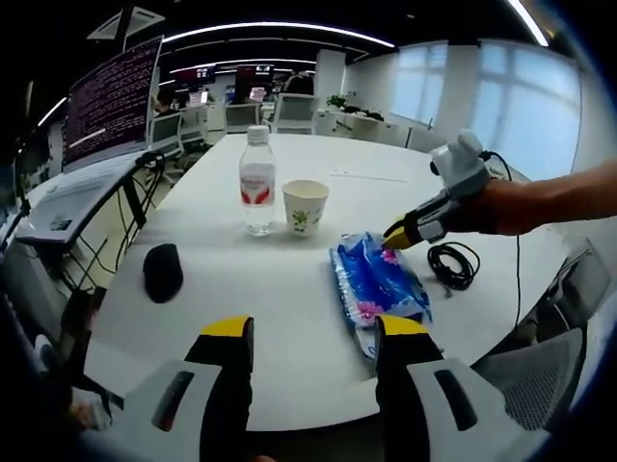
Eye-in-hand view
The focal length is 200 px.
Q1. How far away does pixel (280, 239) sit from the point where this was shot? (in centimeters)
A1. 33.9 centimeters, roughly.

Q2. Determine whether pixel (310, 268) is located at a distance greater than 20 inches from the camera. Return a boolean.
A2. false

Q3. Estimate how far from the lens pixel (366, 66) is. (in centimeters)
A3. The camera is 442.4 centimeters from pixel (366, 66).

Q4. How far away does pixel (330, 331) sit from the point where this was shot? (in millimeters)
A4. I'd estimate 216 millimeters.

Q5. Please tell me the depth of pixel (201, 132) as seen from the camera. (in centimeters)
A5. 238.6 centimeters or so.

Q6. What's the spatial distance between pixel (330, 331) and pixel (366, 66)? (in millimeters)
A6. roughly 6617 millimeters

